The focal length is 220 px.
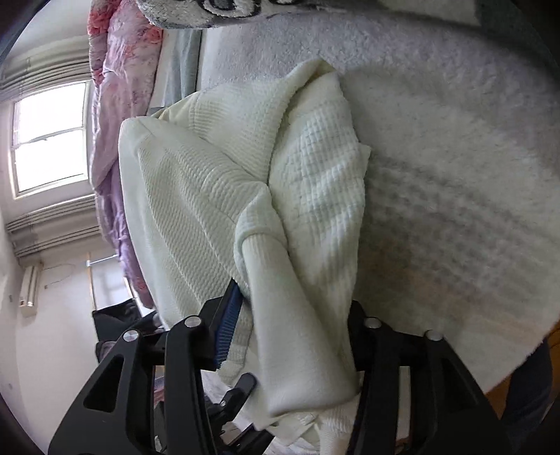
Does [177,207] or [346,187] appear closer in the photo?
[346,187]

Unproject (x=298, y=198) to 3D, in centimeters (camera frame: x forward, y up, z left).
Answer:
(10.3, 1.4, -0.9)

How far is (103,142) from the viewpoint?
531 millimetres

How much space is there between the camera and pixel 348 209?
0.301 ft

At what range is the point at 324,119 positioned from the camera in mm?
98

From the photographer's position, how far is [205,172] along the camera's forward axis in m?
0.12

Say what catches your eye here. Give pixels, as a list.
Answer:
- window (49, 139)
- grey checked throw (244, 11)

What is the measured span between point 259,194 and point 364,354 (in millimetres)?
92

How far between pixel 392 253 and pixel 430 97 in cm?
10.2

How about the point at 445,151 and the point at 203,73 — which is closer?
the point at 445,151

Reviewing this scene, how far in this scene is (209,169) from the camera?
0.12 m

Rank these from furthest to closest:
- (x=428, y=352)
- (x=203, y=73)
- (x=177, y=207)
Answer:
1. (x=203, y=73)
2. (x=177, y=207)
3. (x=428, y=352)

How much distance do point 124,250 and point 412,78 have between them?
105.4 centimetres

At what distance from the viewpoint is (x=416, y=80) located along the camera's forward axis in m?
0.08

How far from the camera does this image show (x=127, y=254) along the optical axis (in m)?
0.77

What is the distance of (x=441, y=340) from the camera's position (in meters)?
0.06

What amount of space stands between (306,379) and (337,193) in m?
0.08

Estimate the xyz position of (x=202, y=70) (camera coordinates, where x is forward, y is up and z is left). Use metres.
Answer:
(0.238, 0.229, 0.112)
